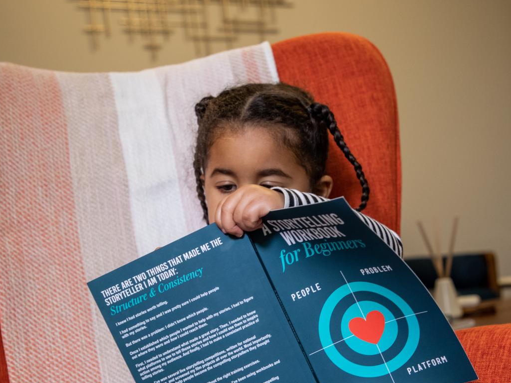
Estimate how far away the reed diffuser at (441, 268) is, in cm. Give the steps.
Endpoints: (453, 219), (462, 313)
Actual size ≈ 23.6 cm
Size in the image = √((462 - 453)² + (313 - 219)²) = 94 px
Focal length ≈ 720 px
Depth = focal length · actual size / size in the image = 720 · 23.6 / 94 = 180.8 cm
